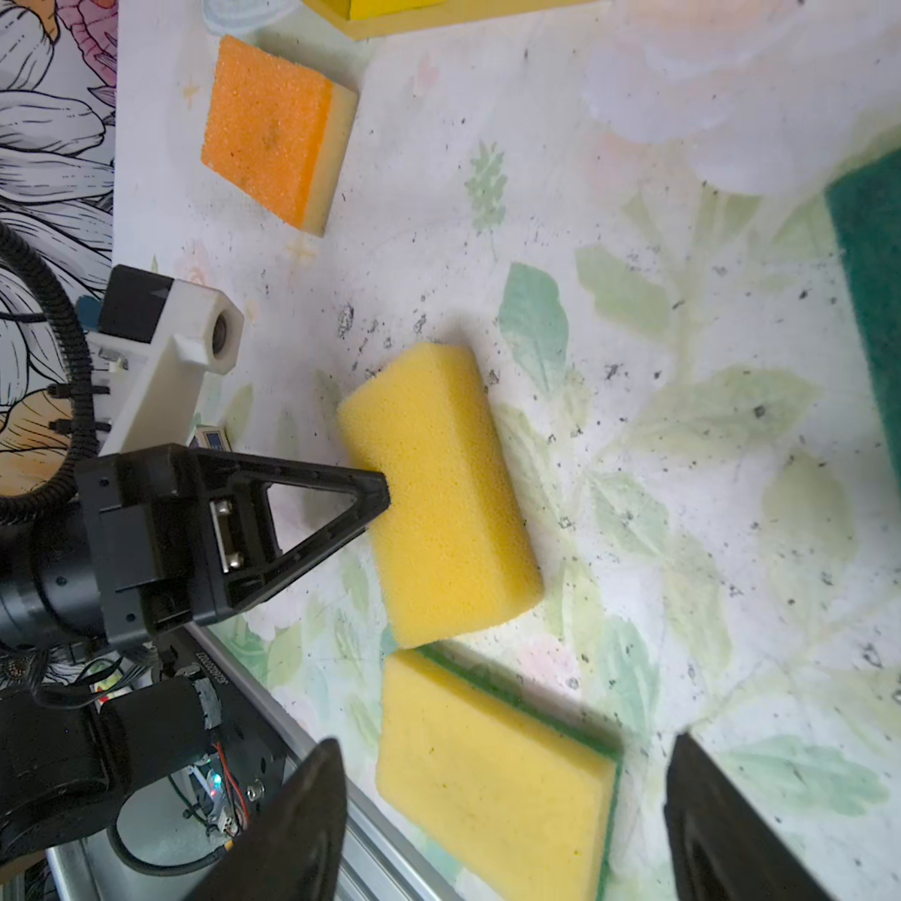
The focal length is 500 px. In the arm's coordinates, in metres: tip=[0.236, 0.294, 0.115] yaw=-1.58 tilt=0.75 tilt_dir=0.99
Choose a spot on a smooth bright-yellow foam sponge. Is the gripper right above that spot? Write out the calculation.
Smooth bright-yellow foam sponge: pixel (501, 786)
Going straight down, the gripper lands at: (682, 609)
Offset right in the image ≈ -0.063 m
Offset up in the image ≈ -0.075 m
Image right, in the arm's axes = (cos(yaw), sin(yaw)) = (cos(-1.58), sin(-1.58)) = (-0.009, -1.000)
Image up, in the arm's axes = (-sin(yaw), cos(yaw)) = (1.000, -0.009)
Move = offset right × image right + offset up × image up = -0.063 × (-0.009, -1.000) + (-0.075) × (1.000, -0.009) = (-0.074, 0.064) m
Target = tip + move = (0.236, 0.294) + (-0.074, 0.064) = (0.162, 0.358) m
Distance to move = √((-0.074)² + 0.064²) = 0.098 m
Lined up (within 0.02 m)? 0.098 ≥ 0.02, so no
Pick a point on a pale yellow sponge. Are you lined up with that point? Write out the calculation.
Pale yellow sponge: pixel (461, 580)
Going straight down, the gripper lands at: (682, 609)
Offset right in the image ≈ -0.079 m
Offset up in the image ≈ 0.003 m
Image right, in the arm's axes = (cos(yaw), sin(yaw)) = (cos(-1.58), sin(-1.58)) = (-0.009, -1.000)
Image up, in the arm's axes = (-sin(yaw), cos(yaw)) = (1.000, -0.009)
Move = offset right × image right + offset up × image up = -0.079 × (-0.009, -1.000) + 0.003 × (1.000, -0.009) = (0.004, 0.079) m
Target = tip + move = (0.236, 0.294) + (0.004, 0.079) = (0.240, 0.373) m
Distance to move = √(0.004² + 0.079²) = 0.079 m
Lined up (within 0.02 m)? 0.079 ≥ 0.02, so no
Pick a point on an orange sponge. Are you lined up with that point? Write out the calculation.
Orange sponge: pixel (281, 114)
Going straight down, the gripper lands at: (682, 609)
Offset right in the image ≈ -0.210 m
Offset up in the image ≈ 0.215 m
Image right, in the arm's axes = (cos(yaw), sin(yaw)) = (cos(-1.58), sin(-1.58)) = (-0.009, -1.000)
Image up, in the arm's axes = (-sin(yaw), cos(yaw)) = (1.000, -0.009)
Move = offset right × image right + offset up × image up = -0.210 × (-0.009, -1.000) + 0.215 × (1.000, -0.009) = (0.217, 0.208) m
Target = tip + move = (0.236, 0.294) + (0.217, 0.208) = (0.453, 0.502) m
Distance to move = √(0.217² + 0.208²) = 0.301 m
Lined up (within 0.02 m)? 0.301 ≥ 0.02, so no
